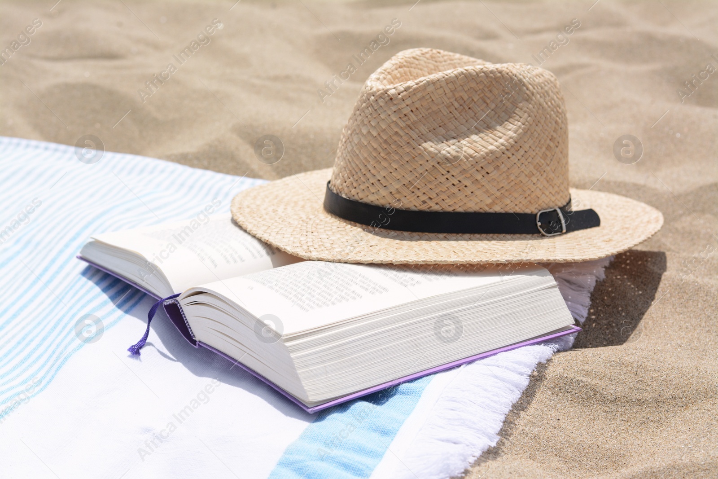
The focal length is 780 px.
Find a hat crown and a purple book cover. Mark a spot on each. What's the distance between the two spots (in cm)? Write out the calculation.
Hat crown: pixel (456, 136), depth ≈ 50.3 cm
Purple book cover: pixel (185, 330), depth ≈ 48.1 cm
Difference in the image plane ≈ 21.0 cm
Depth difference = 50.3 - 48.1 = 2.2 cm
Straight-line distance = √(difference in the image plane² + depth difference²) = √(21.0² + 2.2²) = 21.1 cm
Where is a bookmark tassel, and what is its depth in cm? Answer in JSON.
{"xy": [149, 319], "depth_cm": 47.7}
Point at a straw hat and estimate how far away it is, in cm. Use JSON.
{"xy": [447, 173], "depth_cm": 49.7}
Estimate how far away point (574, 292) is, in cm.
53.6
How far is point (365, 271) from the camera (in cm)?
47.6
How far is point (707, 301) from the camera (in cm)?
55.5
